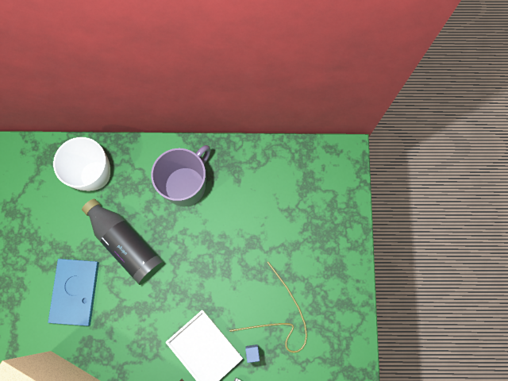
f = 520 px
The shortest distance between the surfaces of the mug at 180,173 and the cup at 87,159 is 79 millimeters.
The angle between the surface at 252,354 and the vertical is 90 deg.
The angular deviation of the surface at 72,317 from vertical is 90 deg.
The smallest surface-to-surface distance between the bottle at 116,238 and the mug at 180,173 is 77 millimeters.
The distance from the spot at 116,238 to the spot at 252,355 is 295 millimeters.
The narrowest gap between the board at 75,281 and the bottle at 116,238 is 30 millimeters.
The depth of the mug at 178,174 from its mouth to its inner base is 87 millimeters.
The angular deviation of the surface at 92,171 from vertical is 90 deg.
